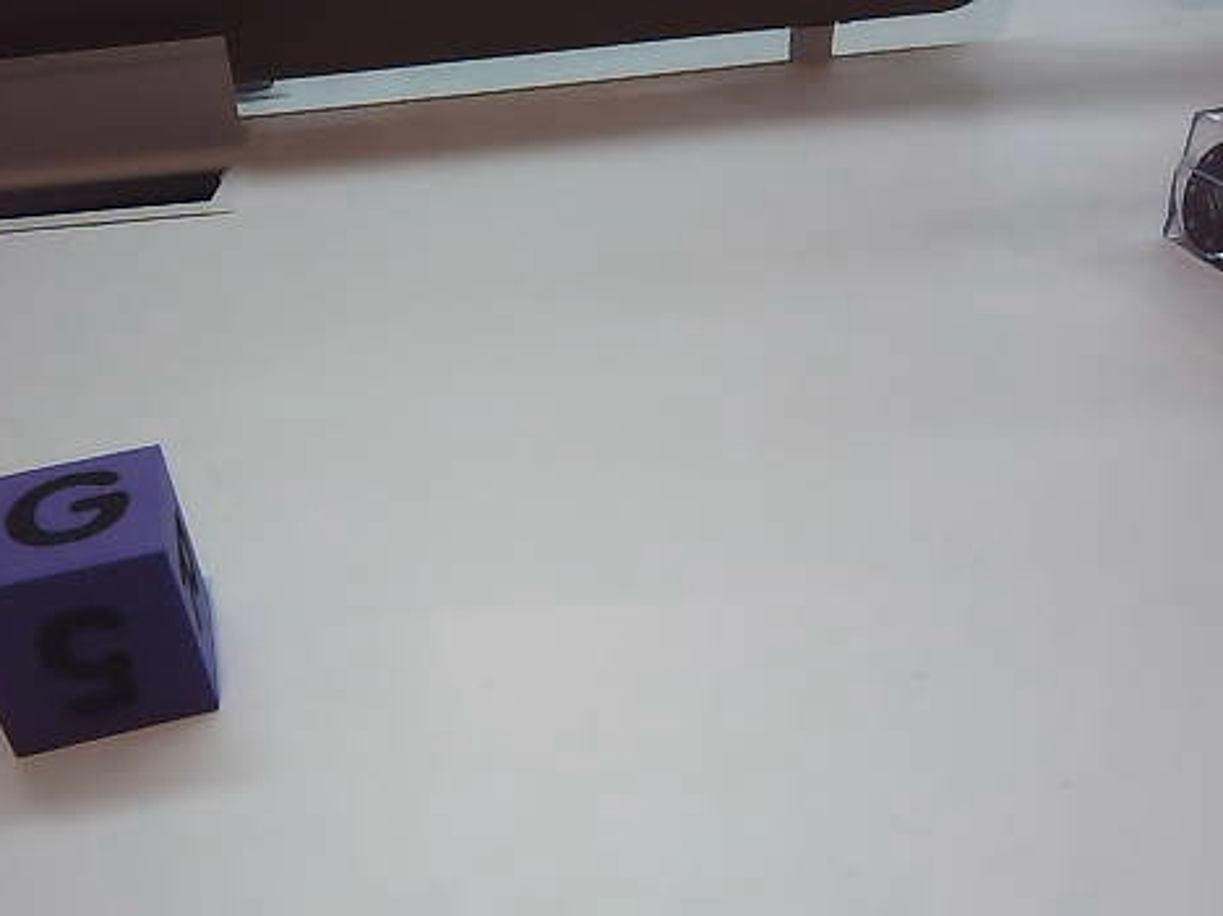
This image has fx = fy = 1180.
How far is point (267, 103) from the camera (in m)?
0.717
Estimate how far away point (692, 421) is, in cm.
38.8
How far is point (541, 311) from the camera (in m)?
0.463
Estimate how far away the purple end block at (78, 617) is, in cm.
29.7
